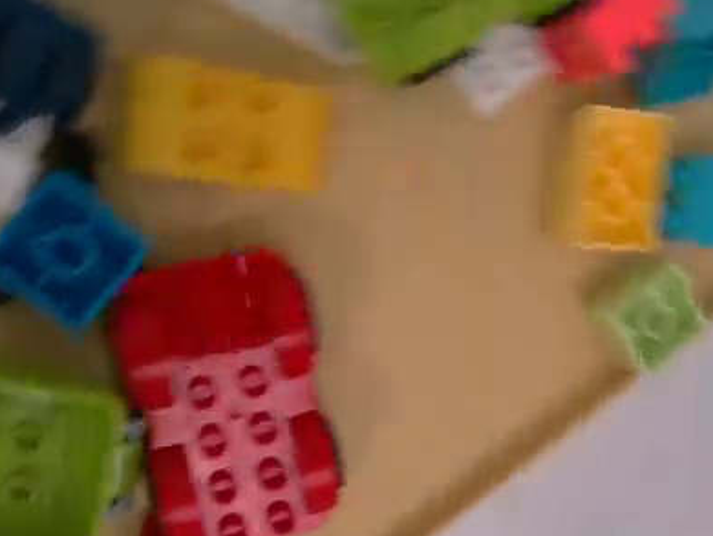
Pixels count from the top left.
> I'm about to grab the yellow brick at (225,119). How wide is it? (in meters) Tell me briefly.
The yellow brick at (225,119) measures 0.034 m across.
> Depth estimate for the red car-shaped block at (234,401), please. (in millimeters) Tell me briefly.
From the viewpoint of this photo, the red car-shaped block at (234,401) is 220 mm away.
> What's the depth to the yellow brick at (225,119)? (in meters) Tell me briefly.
The distance from the camera to the yellow brick at (225,119) is 0.210 m.
